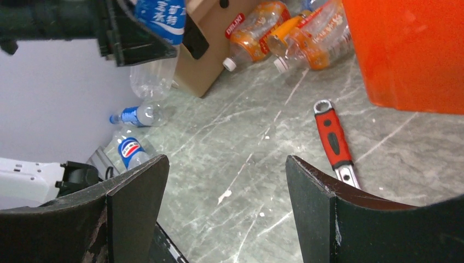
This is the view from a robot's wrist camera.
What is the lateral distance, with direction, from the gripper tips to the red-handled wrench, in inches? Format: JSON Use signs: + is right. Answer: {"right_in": 6.1}
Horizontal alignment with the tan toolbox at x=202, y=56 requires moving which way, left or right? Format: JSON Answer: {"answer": "left"}
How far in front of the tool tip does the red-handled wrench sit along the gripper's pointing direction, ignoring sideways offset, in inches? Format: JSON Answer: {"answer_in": 6.1}
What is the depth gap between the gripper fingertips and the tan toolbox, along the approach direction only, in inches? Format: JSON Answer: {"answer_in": 15.6}
